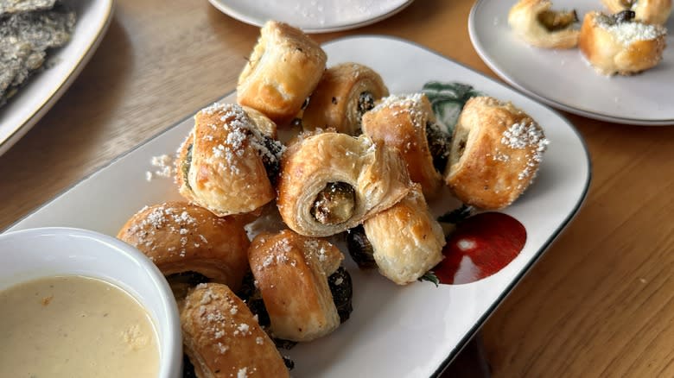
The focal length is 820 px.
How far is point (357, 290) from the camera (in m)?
0.309
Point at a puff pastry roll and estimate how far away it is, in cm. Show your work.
Position in the image: (337, 182)
Edges: (278, 198), (404, 166)
Size in pixels = √((404 - 278)² + (198 - 166)²) = 130 px
Real size ≈ 4.7 cm
Depth = focal length · real size / size in pixels = 820 · 4.7 / 130 = 29.6 cm
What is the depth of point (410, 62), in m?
0.388
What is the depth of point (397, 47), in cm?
39.6
